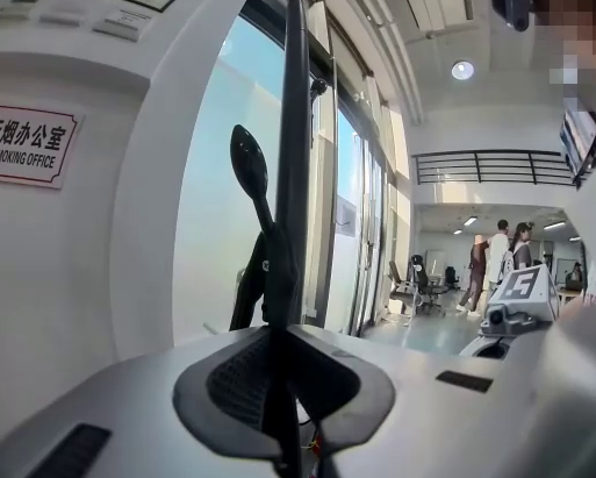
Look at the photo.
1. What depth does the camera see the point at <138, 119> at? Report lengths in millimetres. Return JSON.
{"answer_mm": 160}
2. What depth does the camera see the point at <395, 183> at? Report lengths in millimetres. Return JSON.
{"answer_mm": 3201}
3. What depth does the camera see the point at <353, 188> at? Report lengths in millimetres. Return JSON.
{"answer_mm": 1619}
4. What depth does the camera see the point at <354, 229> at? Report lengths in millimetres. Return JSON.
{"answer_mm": 1651}
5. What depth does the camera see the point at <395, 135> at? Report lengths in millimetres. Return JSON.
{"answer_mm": 3181}
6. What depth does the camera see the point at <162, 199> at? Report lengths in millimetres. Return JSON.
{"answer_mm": 204}
